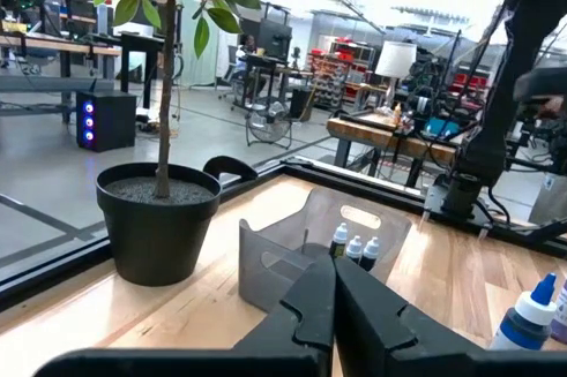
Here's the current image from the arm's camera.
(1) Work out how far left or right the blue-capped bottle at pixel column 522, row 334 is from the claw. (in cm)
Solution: 17.0 centimeters to the right
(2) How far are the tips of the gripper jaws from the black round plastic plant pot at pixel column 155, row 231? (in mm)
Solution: 274 millimeters
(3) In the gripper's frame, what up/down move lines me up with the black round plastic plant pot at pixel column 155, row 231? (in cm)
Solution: 7.8 centimeters down
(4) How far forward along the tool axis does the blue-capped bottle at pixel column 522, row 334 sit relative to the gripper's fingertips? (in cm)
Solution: 15.7 centimeters
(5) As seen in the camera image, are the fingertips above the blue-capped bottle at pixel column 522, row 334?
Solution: yes
